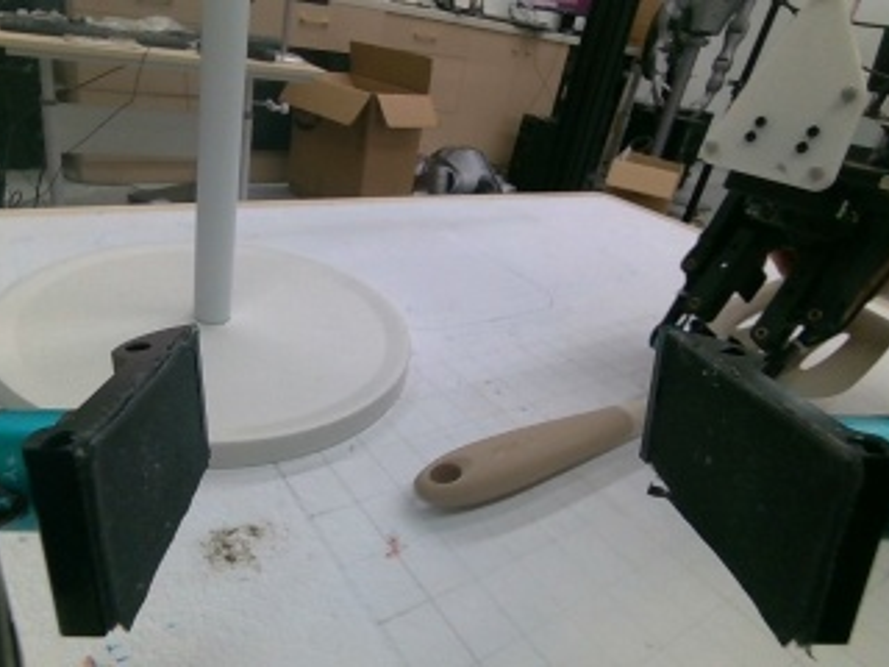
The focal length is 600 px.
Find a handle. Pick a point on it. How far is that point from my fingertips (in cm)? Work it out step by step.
Where the fingertips would meet: at (422, 366), depth ≈ 11.2 cm
Handle: at (507, 462), depth ≈ 23.4 cm
Forward = object depth - fingertip depth = 23.4 - 11.2 = 12.2 cm
Right of the fingertips ≈ 4.5 cm
Down from the fingertips ≈ 4.5 cm
Distance = √(forward² + right² + down²) = √(12.2² + 4.5² + 4.5²) = 13.8 cm
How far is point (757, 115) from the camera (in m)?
0.254
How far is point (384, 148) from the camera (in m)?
2.279
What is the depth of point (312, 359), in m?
0.291
